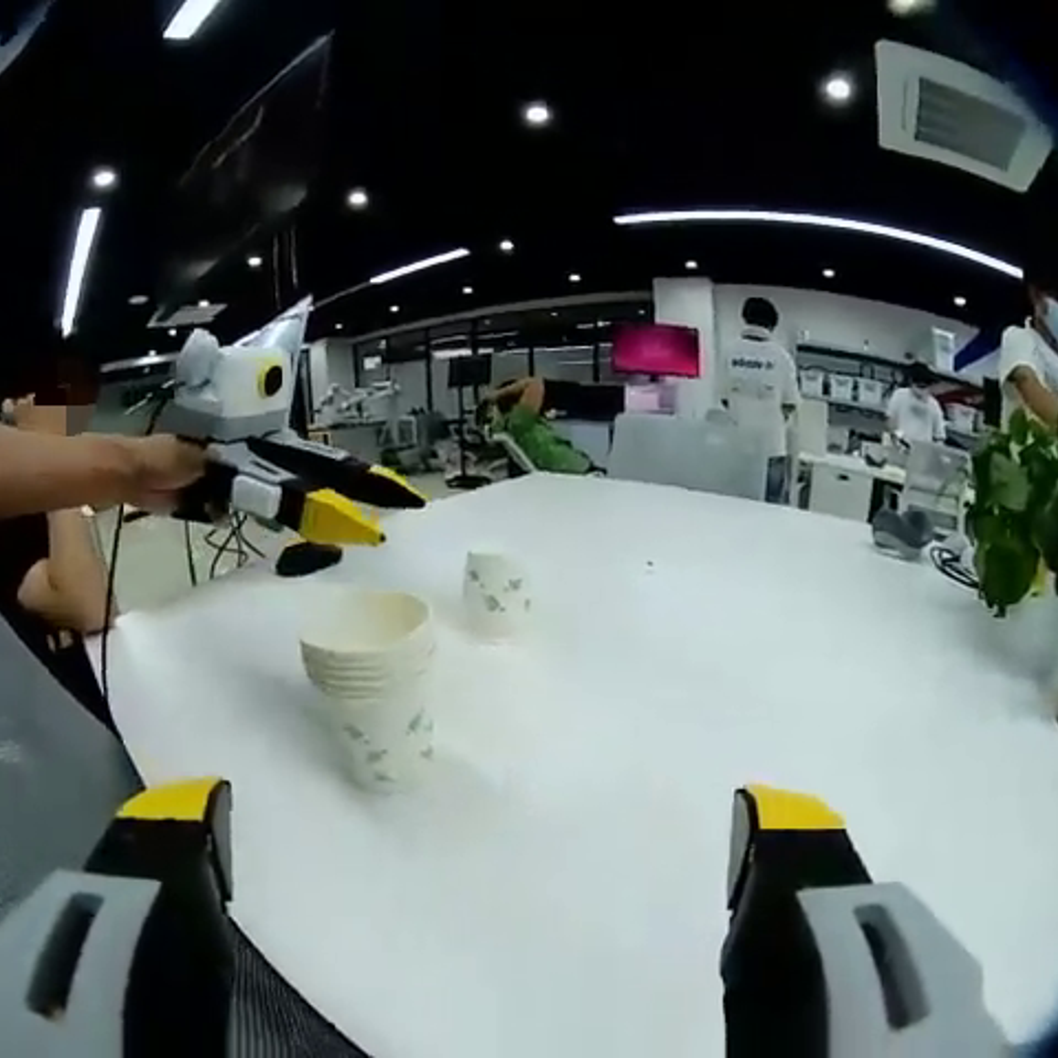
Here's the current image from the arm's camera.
Q1. Would you say the cup at (499, 583) is wider than 2.8 cm?
A1. Yes.

Q2. Please report the distance between the lens and the cup at (499, 583).
A2. 41.7 cm.

